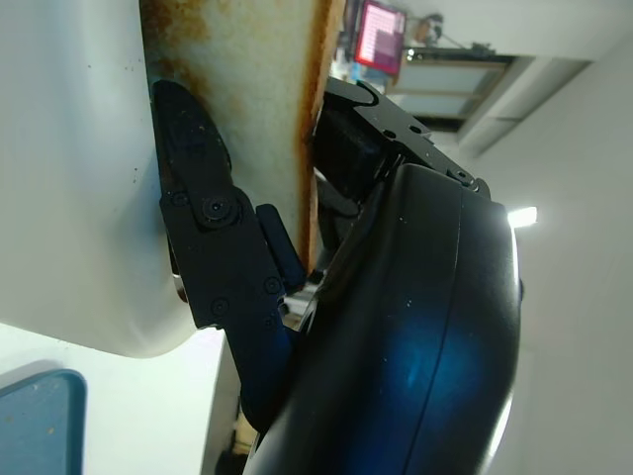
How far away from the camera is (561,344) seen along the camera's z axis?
243.2cm

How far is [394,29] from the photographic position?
208.1 cm

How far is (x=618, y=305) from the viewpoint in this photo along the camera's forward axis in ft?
7.01

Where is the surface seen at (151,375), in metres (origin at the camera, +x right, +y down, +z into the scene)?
(-0.168, 0.156, 0.323)

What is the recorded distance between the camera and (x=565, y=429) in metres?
2.19

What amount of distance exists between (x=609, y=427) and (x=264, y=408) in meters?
3.13

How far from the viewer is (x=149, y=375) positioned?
0.32m

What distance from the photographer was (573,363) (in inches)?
90.57

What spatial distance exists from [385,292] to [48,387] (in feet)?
0.87

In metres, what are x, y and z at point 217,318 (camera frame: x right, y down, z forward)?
(-0.021, 0.020, 0.071)

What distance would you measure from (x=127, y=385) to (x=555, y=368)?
127.24 inches

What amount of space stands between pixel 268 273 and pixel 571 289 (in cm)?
336.1

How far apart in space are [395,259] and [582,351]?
322.3 centimetres

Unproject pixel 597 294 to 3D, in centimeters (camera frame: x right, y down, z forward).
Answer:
(231.0, 49.1, 229.6)

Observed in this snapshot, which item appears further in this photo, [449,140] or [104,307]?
[449,140]

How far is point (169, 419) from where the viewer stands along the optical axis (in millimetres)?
371

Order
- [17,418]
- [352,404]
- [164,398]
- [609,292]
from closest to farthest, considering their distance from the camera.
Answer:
[352,404]
[17,418]
[164,398]
[609,292]

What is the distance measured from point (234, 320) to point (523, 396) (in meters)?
3.47

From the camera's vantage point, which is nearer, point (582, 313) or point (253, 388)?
point (253, 388)

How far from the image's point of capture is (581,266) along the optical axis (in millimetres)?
2483

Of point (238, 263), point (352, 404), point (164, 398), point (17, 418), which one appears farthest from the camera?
point (164, 398)

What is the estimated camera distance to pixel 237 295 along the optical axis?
0.235 ft

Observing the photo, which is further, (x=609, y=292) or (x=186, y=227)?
(x=609, y=292)
